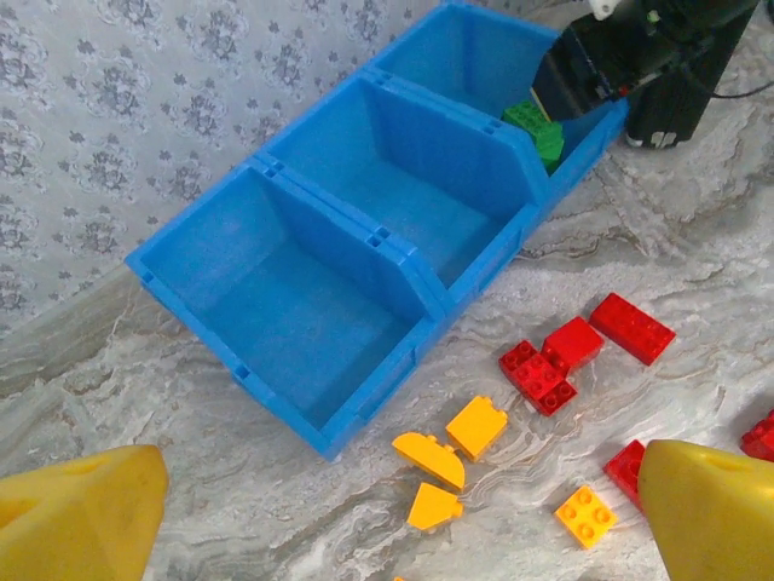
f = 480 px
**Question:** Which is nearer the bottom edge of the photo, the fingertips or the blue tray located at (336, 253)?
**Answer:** the fingertips

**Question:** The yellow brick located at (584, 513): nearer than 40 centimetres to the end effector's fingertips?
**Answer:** yes

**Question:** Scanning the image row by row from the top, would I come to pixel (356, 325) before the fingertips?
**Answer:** yes

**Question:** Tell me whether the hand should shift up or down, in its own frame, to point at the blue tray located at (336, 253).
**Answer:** down

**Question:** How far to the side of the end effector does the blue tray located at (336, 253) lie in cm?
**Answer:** left 5.9 centimetres

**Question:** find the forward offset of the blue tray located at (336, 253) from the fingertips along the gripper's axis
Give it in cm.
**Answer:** 35.8 centimetres

